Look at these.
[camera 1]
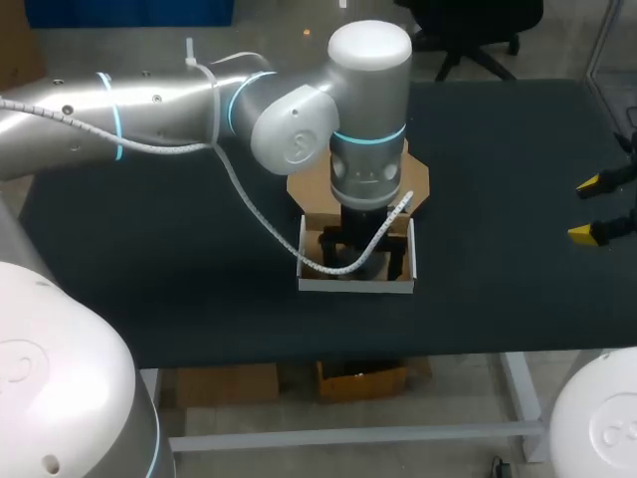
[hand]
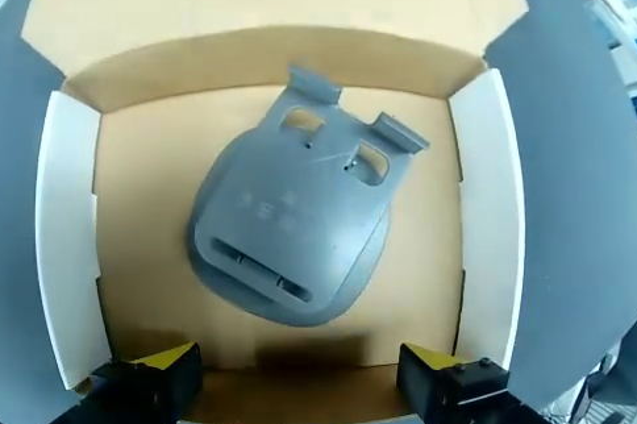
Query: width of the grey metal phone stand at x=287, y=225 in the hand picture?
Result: Roughly 0.08 m.
